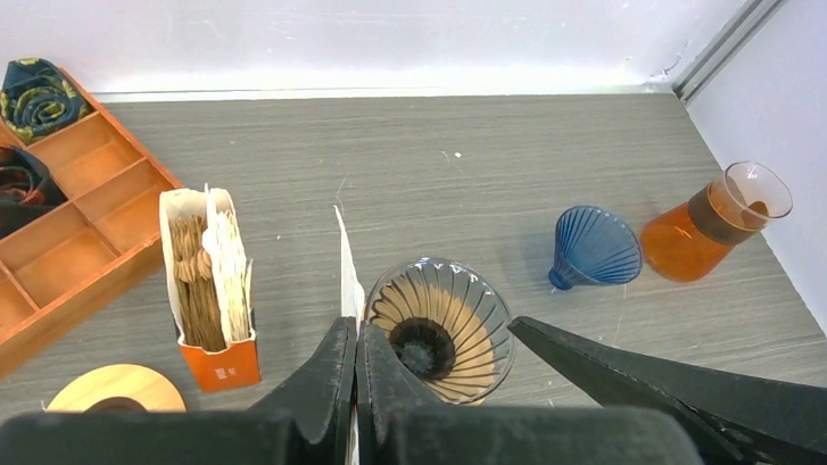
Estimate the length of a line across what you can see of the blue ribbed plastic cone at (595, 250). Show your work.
True size ≈ 8.2 cm
Endpoints: (595, 207), (595, 284)
Size in pixels = 284 - 207 = 77 px
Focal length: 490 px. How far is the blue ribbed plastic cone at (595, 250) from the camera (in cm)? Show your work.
Distance from the camera = focal length * true size / size in pixels = 490 * 8.2 / 77 = 52.2 cm
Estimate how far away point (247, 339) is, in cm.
35.1
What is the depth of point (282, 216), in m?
0.558
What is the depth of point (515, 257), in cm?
57.6
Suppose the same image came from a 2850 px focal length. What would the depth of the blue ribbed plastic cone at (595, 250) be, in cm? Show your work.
Distance from the camera = focal length * true size / size in pixels = 2850 * 8.2 / 77 = 303.5 cm
